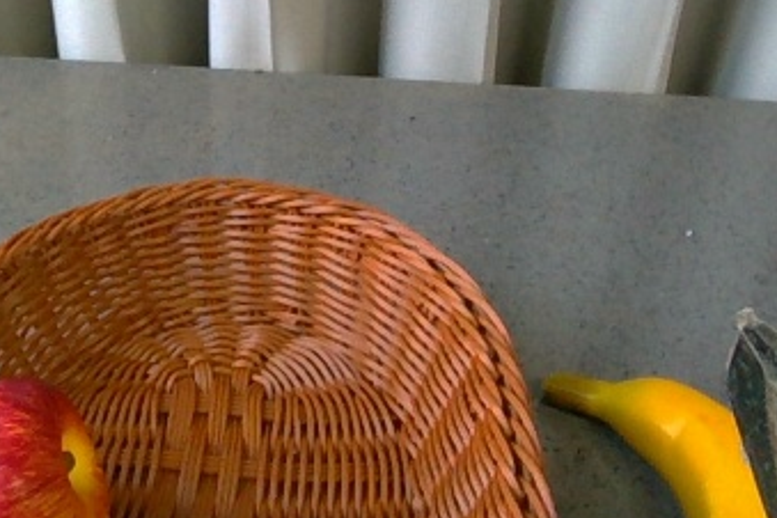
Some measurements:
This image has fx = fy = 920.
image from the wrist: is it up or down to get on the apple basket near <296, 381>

I'd say down.

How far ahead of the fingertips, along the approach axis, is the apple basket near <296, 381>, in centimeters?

That'd be 22.2 cm.

